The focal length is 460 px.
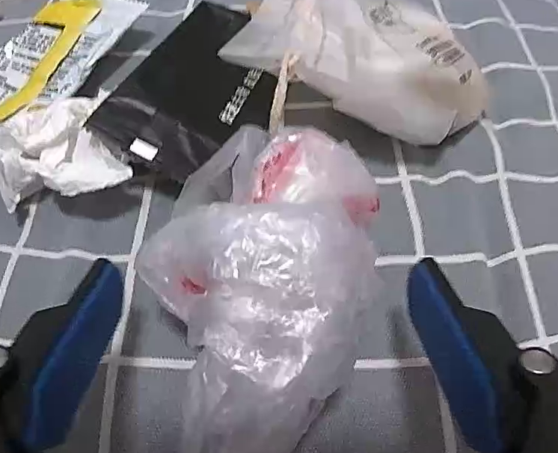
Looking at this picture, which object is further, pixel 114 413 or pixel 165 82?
pixel 165 82

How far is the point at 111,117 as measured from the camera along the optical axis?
0.515 ft

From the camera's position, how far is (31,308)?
13.9cm

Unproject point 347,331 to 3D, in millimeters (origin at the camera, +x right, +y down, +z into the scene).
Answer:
(15, 23, 99)

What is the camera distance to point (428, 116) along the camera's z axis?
6.54 inches

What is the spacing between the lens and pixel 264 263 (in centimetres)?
9.6

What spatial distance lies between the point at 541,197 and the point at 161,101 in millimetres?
162

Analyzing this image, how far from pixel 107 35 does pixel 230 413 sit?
180 mm

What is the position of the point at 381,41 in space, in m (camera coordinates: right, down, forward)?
(0.039, -0.069, 0.161)

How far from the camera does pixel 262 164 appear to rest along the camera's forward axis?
4.53 inches

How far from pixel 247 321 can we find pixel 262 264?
0.041ft

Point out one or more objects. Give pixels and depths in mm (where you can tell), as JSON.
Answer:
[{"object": "yellow snack wrapper", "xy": [34, 67], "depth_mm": 198}, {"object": "black packet", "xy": [184, 97], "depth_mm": 172}, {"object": "crumpled tissue", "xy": [57, 149], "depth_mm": 153}, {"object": "white tied bag", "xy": [378, 60], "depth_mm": 158}, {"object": "crumpled clear plastic bag", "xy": [266, 299]}]

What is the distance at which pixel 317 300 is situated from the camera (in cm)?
9.5

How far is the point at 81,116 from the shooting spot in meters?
0.156

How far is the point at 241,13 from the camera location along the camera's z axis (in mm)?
211

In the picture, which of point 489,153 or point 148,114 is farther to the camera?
point 489,153

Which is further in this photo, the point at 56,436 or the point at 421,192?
the point at 421,192

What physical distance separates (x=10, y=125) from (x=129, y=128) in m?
0.049
